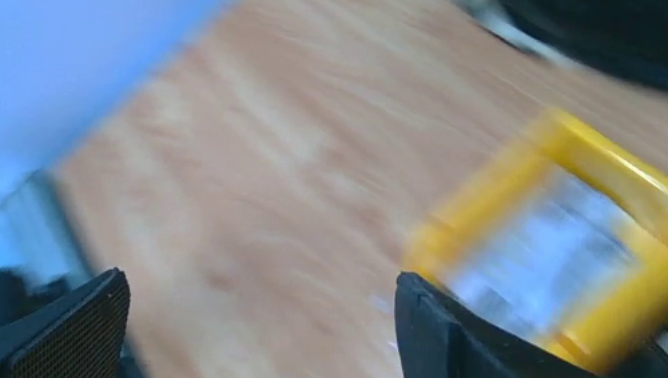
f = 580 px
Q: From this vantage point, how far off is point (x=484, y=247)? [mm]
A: Approximately 469 millimetres.
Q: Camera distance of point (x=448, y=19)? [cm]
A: Point (x=448, y=19) sits about 61.1 centimetres away.
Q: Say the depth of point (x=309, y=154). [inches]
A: Roughly 23.8 inches from the viewpoint.
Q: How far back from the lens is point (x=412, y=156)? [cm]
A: Somewhere near 55.5 centimetres.
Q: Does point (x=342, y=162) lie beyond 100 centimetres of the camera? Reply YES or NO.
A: NO
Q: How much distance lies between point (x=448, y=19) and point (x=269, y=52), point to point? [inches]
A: That's roughly 8.4 inches.
